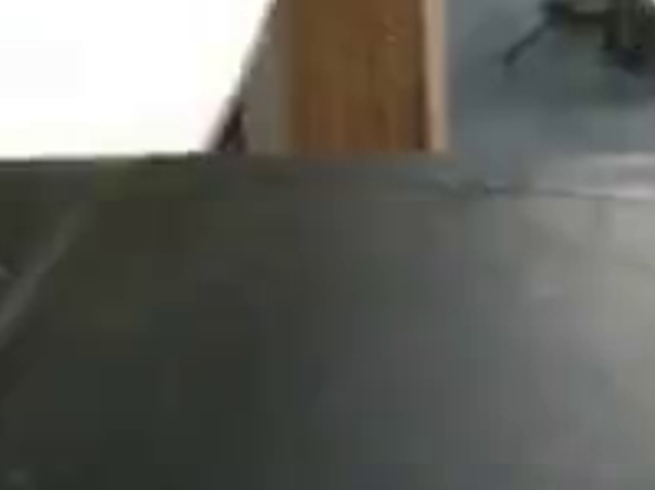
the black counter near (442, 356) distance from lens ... 14.3 inches
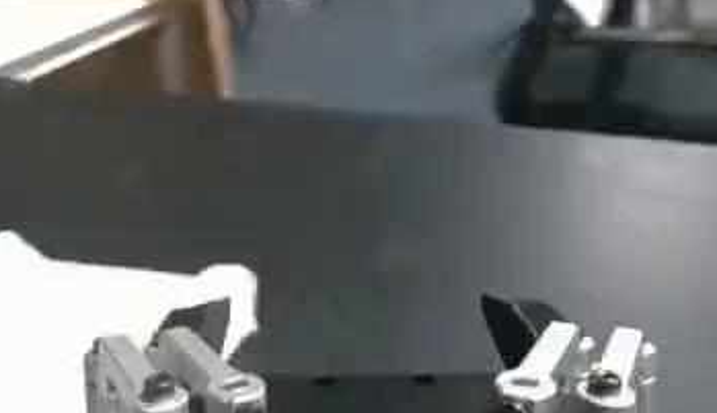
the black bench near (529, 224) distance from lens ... 17.5 inches
